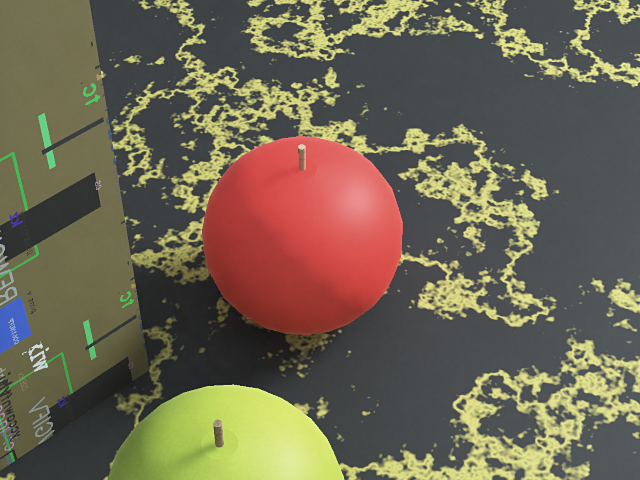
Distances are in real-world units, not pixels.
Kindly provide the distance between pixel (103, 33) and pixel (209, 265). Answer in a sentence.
My estimate is 19.1 centimeters.

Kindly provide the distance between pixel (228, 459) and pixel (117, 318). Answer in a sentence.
My estimate is 9.1 centimeters.

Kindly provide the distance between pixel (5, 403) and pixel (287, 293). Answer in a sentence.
My estimate is 10.0 centimeters.

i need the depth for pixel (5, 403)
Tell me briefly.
About 40.0 centimeters from the camera.

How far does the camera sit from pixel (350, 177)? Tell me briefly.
Around 42.6 centimeters.

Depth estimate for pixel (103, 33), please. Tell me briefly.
Approximately 58.5 centimeters.

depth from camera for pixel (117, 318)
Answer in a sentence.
I'd estimate 41.7 centimeters.

